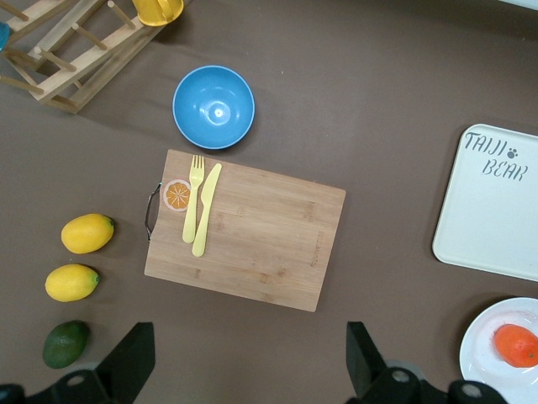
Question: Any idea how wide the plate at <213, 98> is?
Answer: 134 millimeters

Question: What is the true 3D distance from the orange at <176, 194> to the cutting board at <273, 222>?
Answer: 181 millimeters

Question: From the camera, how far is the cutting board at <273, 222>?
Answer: 595 millimeters

